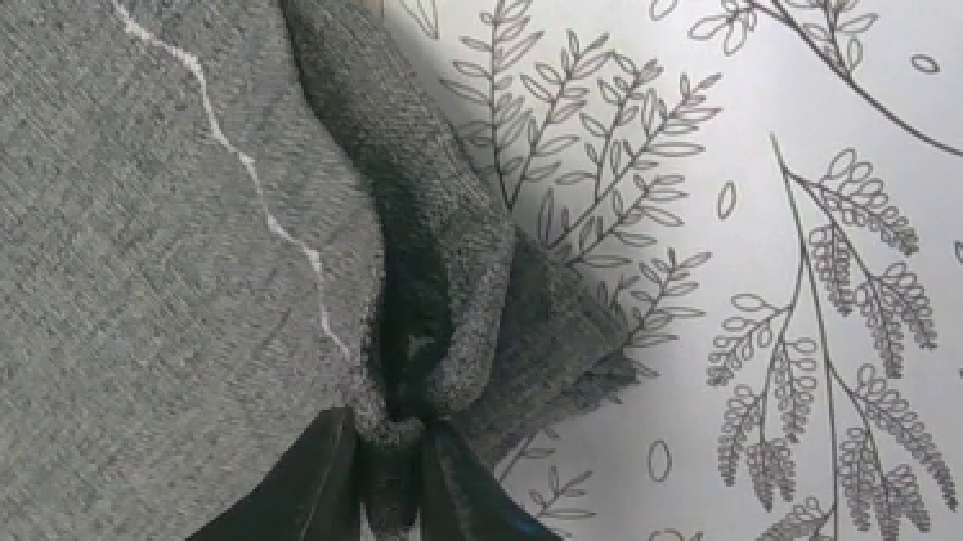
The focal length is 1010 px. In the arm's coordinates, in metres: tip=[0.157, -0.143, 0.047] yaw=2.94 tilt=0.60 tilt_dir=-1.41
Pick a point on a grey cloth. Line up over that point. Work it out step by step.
Grey cloth: at (9, 197)
Where the gripper would land: (413, 393)
Offset right in the image ~ -0.078 m
Offset up in the image ~ 0.027 m
Image right, in the arm's axes = (cos(yaw), sin(yaw)) = (cos(2.94), sin(2.94)) = (-0.980, 0.200)
Image up, in the arm's axes = (-sin(yaw), cos(yaw)) = (-0.200, -0.980)
Move = offset right * image right + offset up * image up = -0.078 * (-0.980, 0.200) + 0.027 * (-0.200, -0.980) = (0.071, -0.042) m
New position = tip + move = (0.157, -0.143) + (0.071, -0.042) = (0.228, -0.185) m
Distance to move = sqrt(0.071**2 + (-0.042)**2) = 0.082 m
Lined up already (within 0.02 m)? 0.082 >= 0.02, so no
